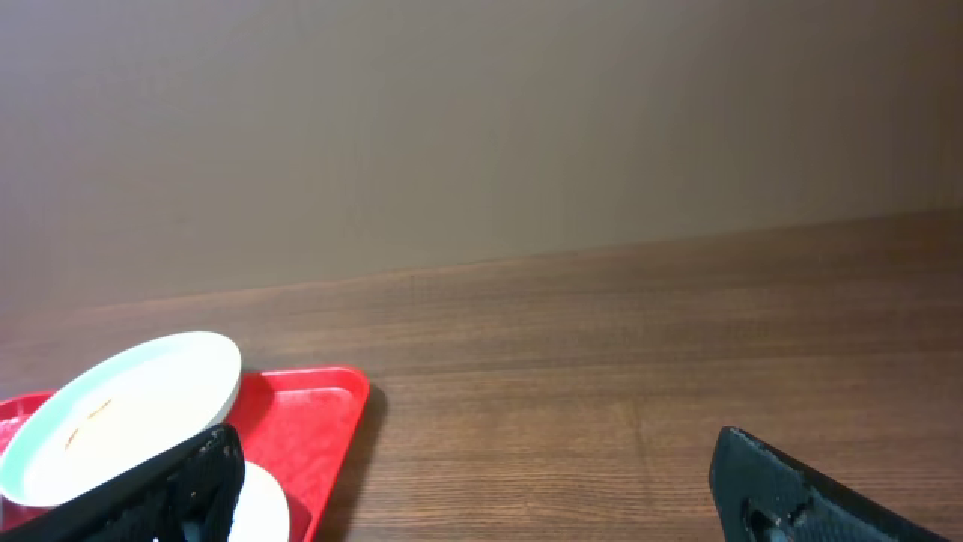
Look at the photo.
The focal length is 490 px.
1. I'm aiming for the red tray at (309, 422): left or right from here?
Left.
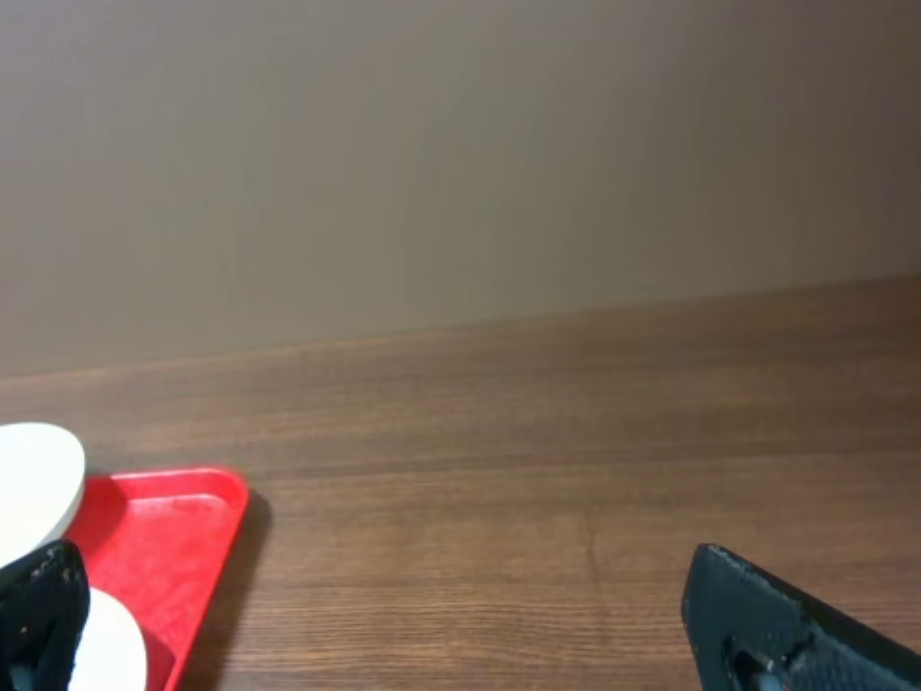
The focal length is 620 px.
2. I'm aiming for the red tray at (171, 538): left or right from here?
Left.
